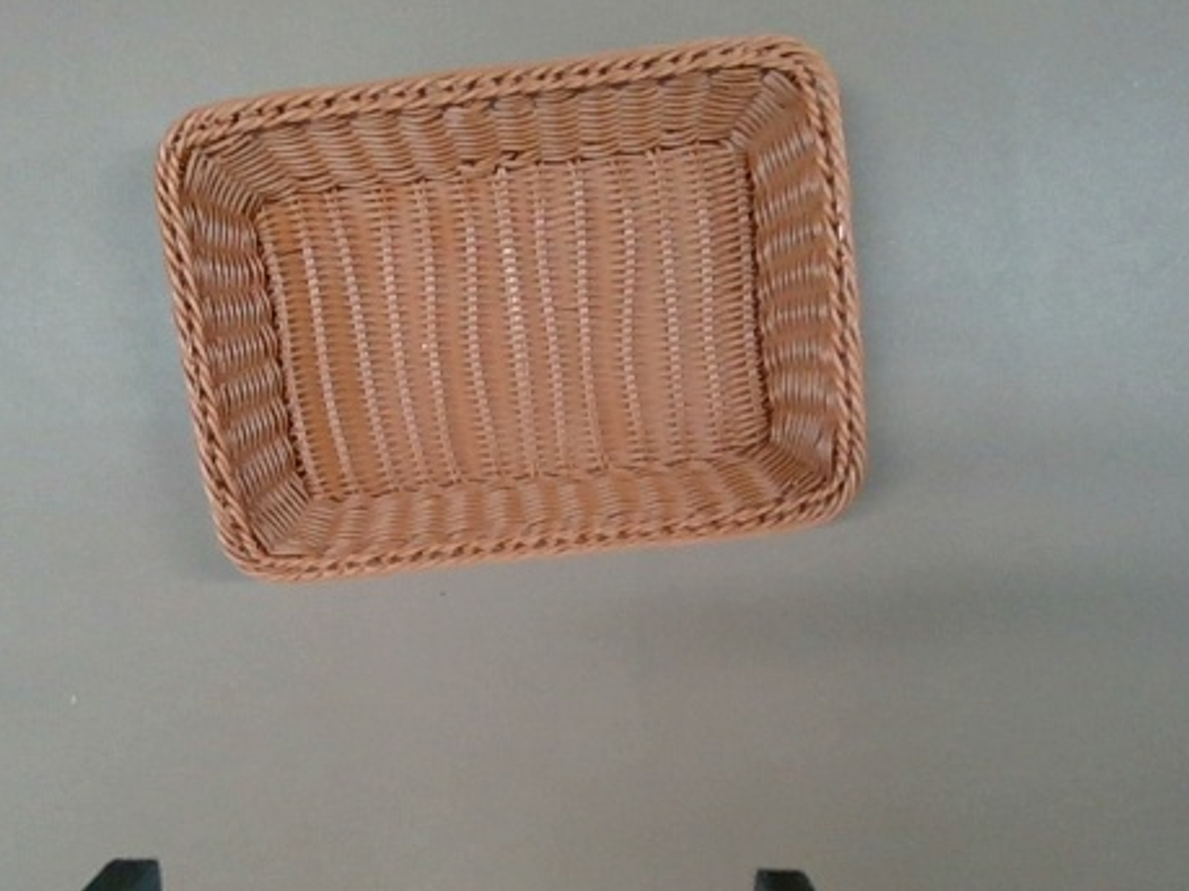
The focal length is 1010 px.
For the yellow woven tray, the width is 24.3 cm.
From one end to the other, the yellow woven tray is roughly 34.4 cm.
